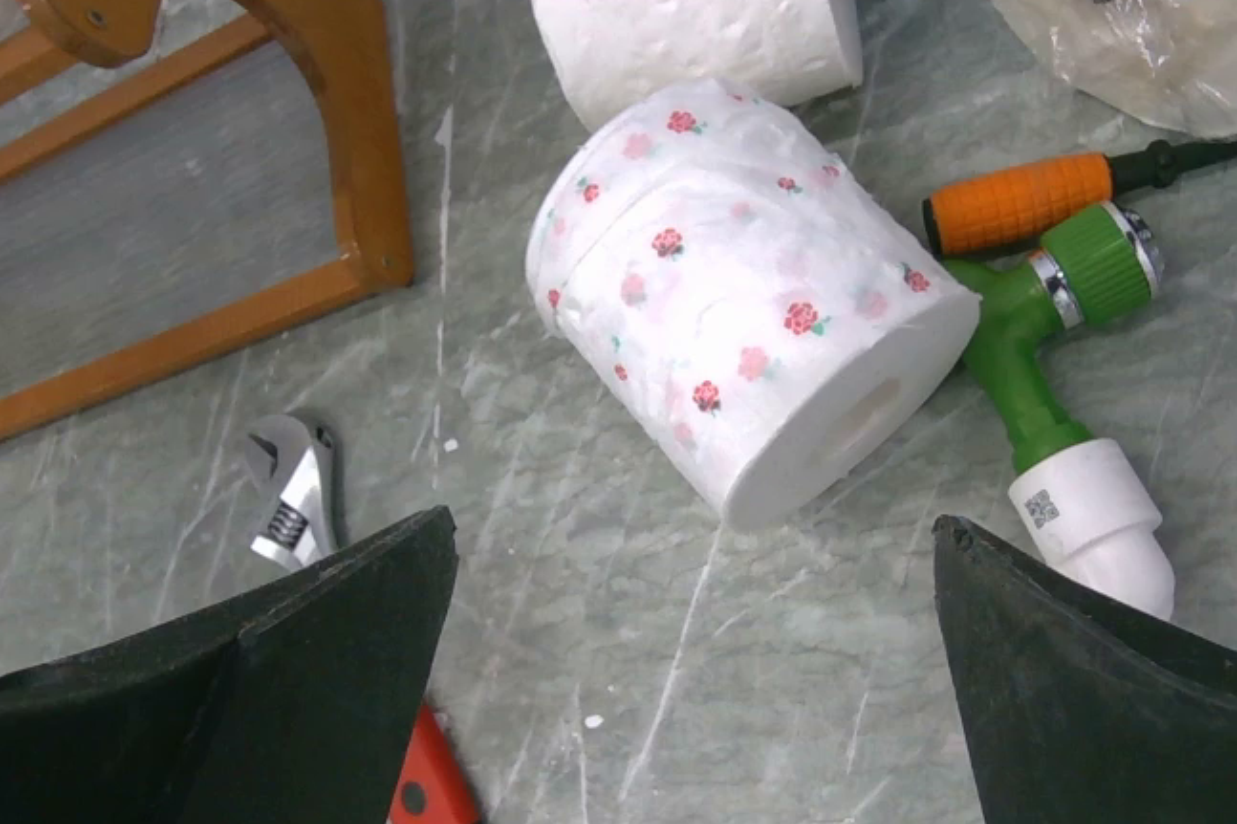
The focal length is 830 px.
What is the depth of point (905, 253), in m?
0.247
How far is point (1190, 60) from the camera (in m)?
0.249
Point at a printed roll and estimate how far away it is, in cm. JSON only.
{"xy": [645, 29], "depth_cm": 29.0}
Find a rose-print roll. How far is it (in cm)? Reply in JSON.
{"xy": [761, 314], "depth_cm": 23.5}
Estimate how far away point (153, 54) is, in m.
0.510
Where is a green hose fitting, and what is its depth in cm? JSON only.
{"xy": [1088, 278], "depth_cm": 27.3}
